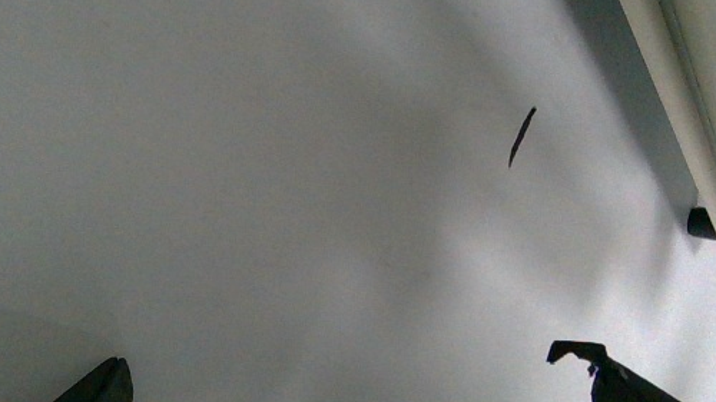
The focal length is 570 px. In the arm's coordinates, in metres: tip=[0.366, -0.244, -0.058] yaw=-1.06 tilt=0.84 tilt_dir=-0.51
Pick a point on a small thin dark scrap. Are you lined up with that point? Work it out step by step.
Small thin dark scrap: at (529, 119)
Where the gripper would land if it went straight down: (251, 330)
Error right in the image ~ 0.106 m
Error up in the image ~ 0.052 m
Image right, in the arm's axes = (cos(yaw), sin(yaw)) = (cos(-1.06), sin(-1.06)) = (0.489, -0.872)
Image up, in the arm's axes = (-sin(yaw), cos(yaw)) = (0.872, 0.489)
Move = error right * image right + error up * image up = 0.106 * (0.489, -0.872) + 0.052 * (0.872, 0.489) = (0.097, -0.067) m
Goal = tip + move = (0.366, -0.244) + (0.097, -0.067) = (0.463, -0.311) m
Length of the move = sqrt(0.097**2 + (-0.067)**2) = 0.118 m
Lined up (within 0.02 m)? 0.118 >= 0.02, so no
